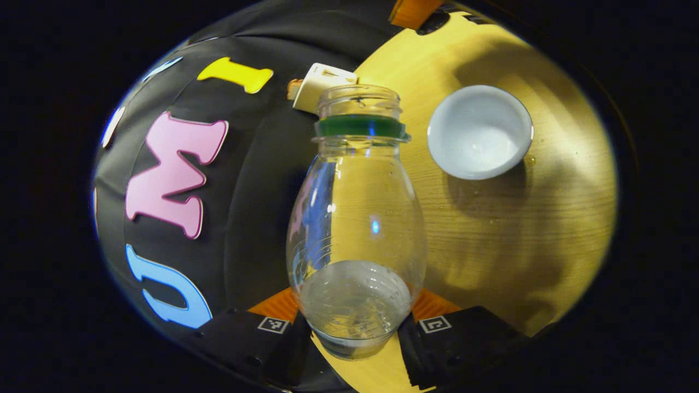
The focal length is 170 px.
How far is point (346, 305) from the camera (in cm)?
6.3
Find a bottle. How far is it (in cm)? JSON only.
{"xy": [355, 236], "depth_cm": 6.5}
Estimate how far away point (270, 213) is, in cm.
44.3
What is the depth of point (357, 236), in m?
0.065
